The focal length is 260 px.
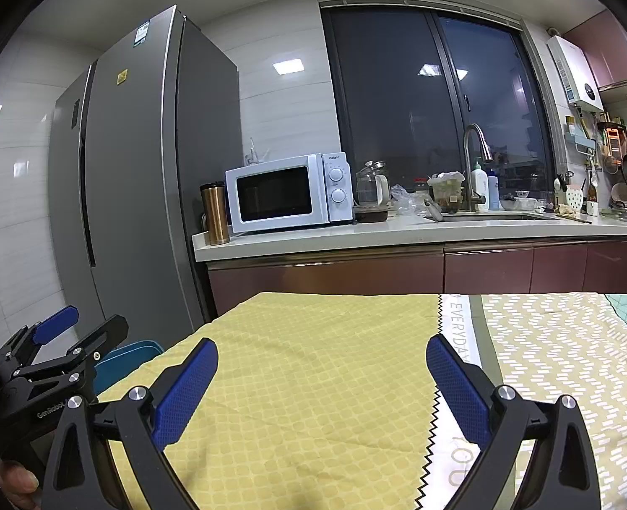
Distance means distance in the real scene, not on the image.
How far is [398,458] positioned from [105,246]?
1031mm

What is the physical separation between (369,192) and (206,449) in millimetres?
1110

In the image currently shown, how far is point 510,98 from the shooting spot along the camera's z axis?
1061mm

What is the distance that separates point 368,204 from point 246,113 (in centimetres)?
79.9

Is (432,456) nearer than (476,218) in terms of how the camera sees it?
Yes

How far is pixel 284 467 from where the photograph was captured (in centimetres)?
14.4

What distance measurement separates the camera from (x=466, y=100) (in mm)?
1118

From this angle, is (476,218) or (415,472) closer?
(415,472)

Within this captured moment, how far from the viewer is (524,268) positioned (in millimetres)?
616

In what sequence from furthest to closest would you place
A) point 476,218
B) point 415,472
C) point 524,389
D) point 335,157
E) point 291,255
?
point 476,218, point 335,157, point 291,255, point 524,389, point 415,472

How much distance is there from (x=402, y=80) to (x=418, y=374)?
4.899ft

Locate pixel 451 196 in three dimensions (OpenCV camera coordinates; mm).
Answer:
(627, -273, 1033)

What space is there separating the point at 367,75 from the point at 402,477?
1.59 meters

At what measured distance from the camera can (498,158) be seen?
1.18 meters

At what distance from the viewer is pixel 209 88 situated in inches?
33.88

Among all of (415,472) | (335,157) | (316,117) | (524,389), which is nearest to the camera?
(415,472)

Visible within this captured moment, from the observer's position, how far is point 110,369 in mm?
386

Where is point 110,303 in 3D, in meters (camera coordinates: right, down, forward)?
(-0.813, 0.179, 0.776)

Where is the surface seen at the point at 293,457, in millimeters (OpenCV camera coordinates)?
(-17, 156, 154)

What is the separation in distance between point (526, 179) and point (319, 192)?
55.33 inches

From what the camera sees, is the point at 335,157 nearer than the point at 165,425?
No

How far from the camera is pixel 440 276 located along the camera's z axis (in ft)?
2.20

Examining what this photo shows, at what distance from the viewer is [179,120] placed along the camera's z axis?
27.15 inches
